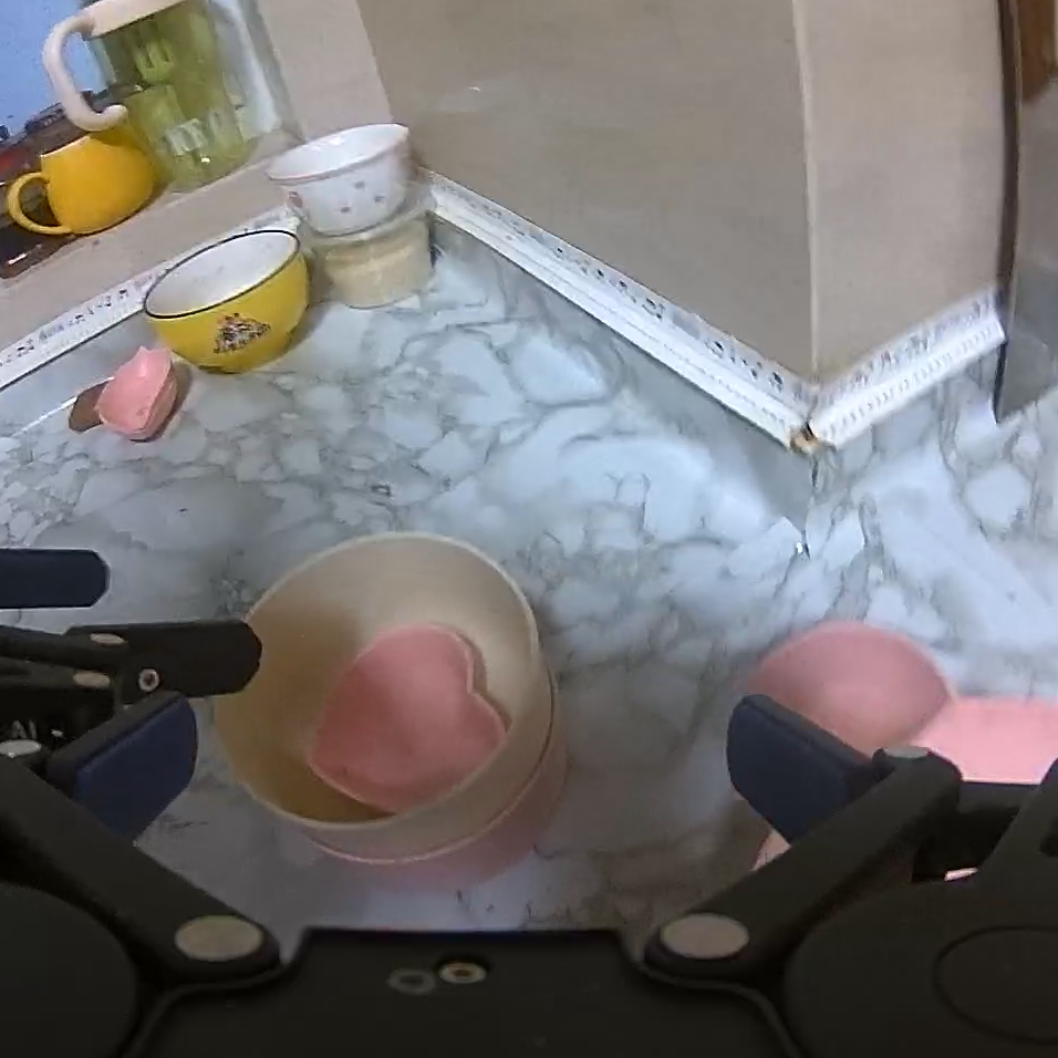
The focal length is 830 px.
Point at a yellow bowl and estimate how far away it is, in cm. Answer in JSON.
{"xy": [234, 302], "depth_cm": 54.6}
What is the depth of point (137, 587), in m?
0.465
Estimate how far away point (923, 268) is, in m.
0.327
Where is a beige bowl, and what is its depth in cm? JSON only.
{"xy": [356, 592], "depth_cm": 30.4}
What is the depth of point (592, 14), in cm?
33.1
